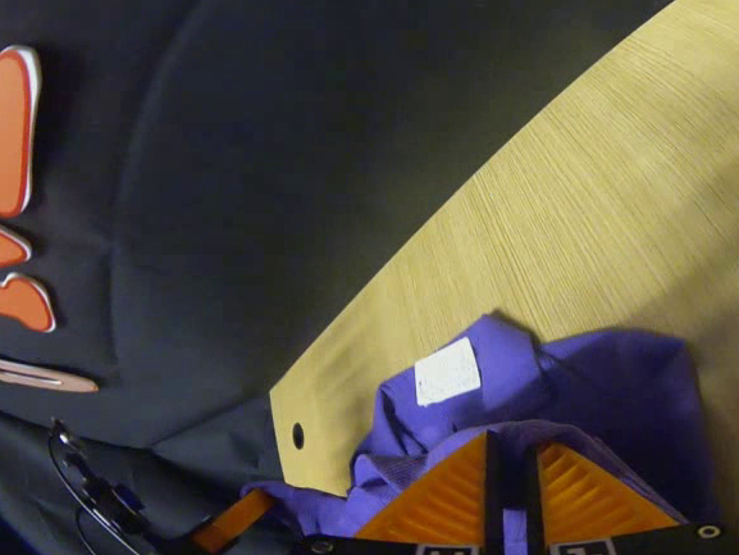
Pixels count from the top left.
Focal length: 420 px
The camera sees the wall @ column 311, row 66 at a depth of 243 mm.
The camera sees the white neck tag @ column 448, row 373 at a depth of 348 mm.
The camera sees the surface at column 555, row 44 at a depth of 259 mm.
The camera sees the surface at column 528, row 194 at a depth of 335 mm.
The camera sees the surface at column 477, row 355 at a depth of 322 mm.
